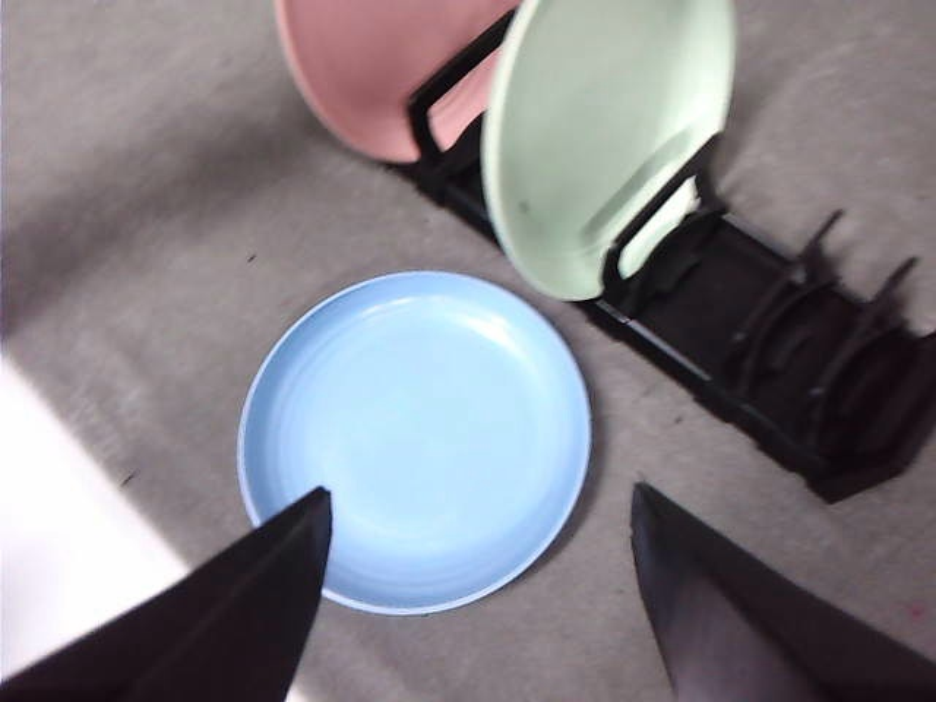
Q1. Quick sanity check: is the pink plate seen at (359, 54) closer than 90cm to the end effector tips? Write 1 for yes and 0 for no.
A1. 1

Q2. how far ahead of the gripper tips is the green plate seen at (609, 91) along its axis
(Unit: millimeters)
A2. 304mm.

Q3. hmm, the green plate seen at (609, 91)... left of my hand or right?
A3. Right.

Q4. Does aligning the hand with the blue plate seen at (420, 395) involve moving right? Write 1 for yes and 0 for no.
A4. 0

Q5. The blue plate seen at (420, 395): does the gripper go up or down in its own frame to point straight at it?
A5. Down.

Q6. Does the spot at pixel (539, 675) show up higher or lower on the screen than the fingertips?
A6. Lower.

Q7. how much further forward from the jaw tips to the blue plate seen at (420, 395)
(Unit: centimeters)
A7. 26.3cm.

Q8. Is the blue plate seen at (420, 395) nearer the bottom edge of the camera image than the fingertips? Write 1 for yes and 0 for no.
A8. 0.

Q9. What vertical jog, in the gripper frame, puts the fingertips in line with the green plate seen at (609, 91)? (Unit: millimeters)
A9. 73mm up.

